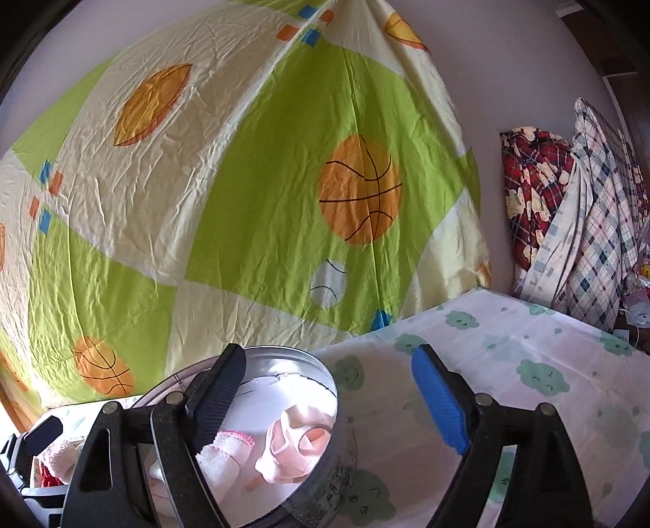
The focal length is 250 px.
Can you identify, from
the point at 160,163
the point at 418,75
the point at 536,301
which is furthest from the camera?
the point at 536,301

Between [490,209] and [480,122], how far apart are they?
0.635 ft

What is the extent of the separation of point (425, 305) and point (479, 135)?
14.68 inches

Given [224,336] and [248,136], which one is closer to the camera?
[248,136]

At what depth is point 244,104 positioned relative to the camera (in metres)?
0.276

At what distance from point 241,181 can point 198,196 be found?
6.3 cm

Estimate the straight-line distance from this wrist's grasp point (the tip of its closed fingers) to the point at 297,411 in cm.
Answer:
8.9

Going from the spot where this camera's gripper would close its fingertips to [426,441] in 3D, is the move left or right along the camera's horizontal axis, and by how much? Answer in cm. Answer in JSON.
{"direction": "right", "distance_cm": 8.5}

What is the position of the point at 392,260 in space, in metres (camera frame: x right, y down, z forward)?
(0.101, -0.031, 0.383)

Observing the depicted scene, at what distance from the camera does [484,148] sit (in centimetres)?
39.0

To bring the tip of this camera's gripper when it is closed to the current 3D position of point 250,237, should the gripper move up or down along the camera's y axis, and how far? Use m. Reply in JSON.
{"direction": "up", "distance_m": 0.096}

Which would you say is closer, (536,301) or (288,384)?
(288,384)

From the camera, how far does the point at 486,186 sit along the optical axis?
1.326 feet

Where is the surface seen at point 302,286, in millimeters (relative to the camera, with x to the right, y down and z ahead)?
(-38, 11, 371)

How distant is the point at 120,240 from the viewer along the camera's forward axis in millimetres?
269

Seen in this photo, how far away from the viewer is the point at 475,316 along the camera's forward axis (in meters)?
0.333

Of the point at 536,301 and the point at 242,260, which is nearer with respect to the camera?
the point at 242,260

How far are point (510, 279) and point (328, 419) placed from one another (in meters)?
0.529

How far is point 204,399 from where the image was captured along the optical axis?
0.245 feet

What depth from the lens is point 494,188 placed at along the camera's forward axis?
1.349 ft

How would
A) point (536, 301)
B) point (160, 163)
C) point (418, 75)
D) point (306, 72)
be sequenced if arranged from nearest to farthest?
point (160, 163), point (306, 72), point (418, 75), point (536, 301)

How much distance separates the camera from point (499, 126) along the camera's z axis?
392mm

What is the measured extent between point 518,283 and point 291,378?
0.510 m

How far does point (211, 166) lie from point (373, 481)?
39.3 cm

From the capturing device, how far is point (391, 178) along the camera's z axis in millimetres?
353

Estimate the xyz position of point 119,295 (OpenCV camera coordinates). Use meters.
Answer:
(-0.320, 0.024, 0.284)

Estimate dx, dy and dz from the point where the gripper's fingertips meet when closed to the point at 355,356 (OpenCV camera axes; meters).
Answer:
(0.038, 0.074, 0.216)
